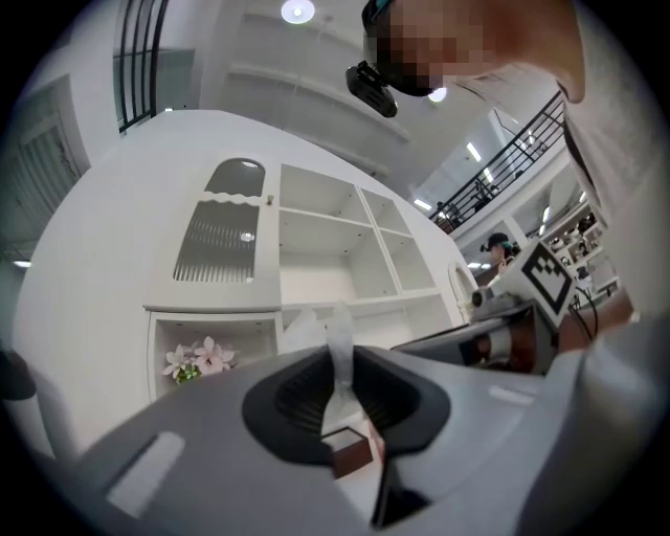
**Does point x=378, y=170 appear deeper in the image than point x=217, y=264?
a. No b. Yes**
b. Yes

**Does point x=261, y=356 appear deeper in the image than point x=403, y=151?
a. Yes b. No**
b. No

**Does point x=384, y=297 appear deeper in the image than point x=304, y=292?
a. No b. Yes**
a. No

**How far is point x=378, y=170 away from point x=304, y=292?
a. 5390 millimetres b. 2551 millimetres c. 1208 millimetres d. 11388 millimetres**
a. 5390 millimetres

**Checking: how far is point x=336, y=172 from my camera right now?
a. 2025 millimetres b. 1298 millimetres**
b. 1298 millimetres

**how far is it point x=261, y=356 to point x=217, y=264
a. 152 millimetres b. 1263 millimetres c. 308 millimetres d. 624 millimetres**
c. 308 millimetres

